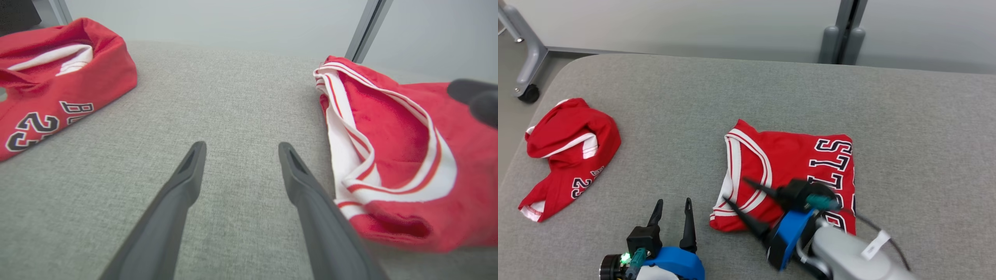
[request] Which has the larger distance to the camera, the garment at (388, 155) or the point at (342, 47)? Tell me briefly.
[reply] Probably the point at (342, 47).
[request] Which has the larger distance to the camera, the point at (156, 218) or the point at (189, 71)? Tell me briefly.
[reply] Probably the point at (189, 71).
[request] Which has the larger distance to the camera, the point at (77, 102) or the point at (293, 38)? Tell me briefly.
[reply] Probably the point at (293, 38).
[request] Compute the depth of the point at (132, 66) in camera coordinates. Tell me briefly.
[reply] I'd say 218 mm.
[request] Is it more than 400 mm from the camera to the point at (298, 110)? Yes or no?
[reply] no
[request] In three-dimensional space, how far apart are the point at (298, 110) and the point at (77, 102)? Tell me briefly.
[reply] Straight line: 214 mm.
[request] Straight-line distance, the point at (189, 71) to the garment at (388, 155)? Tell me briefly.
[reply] They're about 243 mm apart.
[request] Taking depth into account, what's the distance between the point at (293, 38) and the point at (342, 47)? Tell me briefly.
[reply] Looks like 158 mm.
